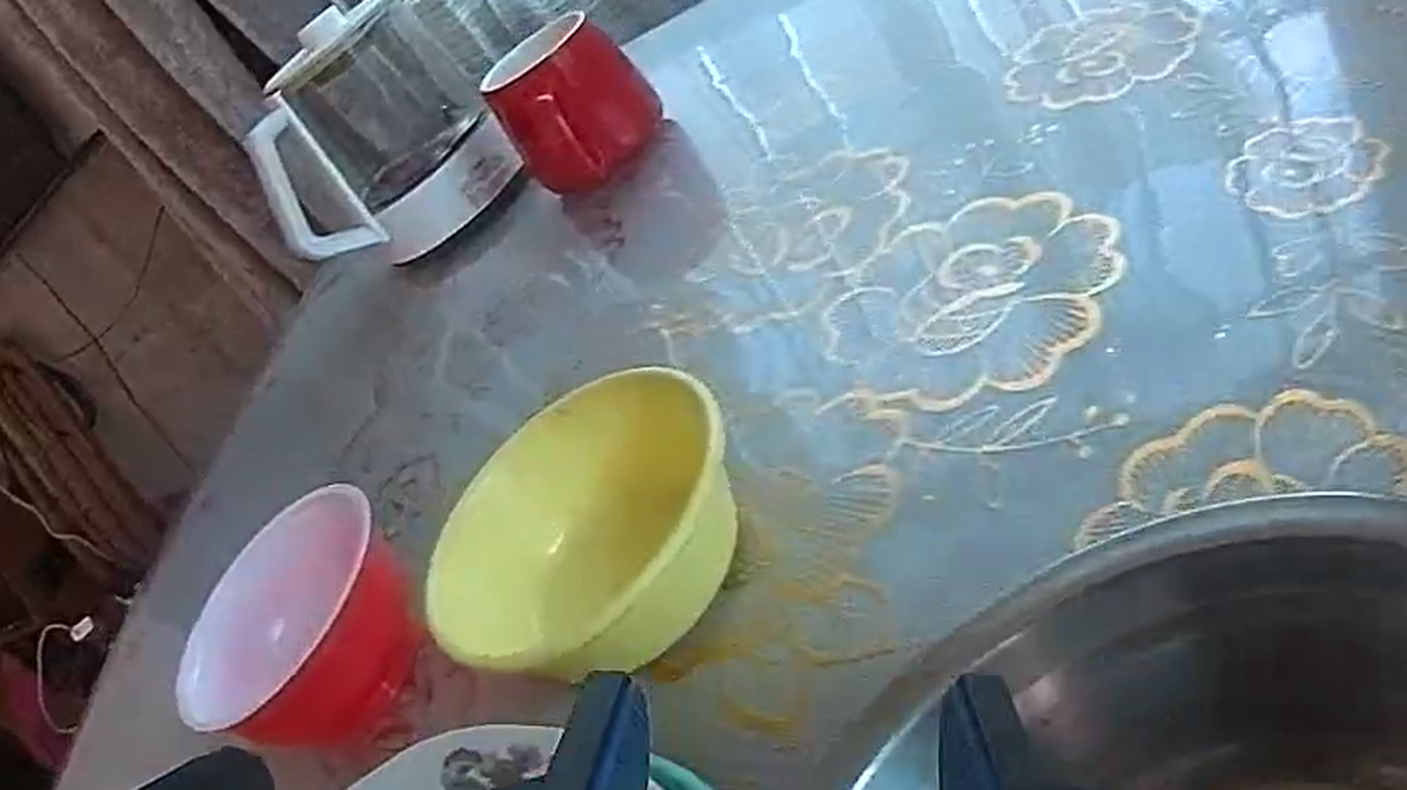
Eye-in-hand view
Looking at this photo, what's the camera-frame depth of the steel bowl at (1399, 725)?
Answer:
approx. 16.6 cm
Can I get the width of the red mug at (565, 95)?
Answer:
approx. 8.5 cm
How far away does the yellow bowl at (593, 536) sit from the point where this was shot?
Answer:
approx. 36.4 cm
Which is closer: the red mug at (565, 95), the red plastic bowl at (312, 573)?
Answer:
the red plastic bowl
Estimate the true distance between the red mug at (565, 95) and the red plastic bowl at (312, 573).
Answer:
approx. 30.5 cm
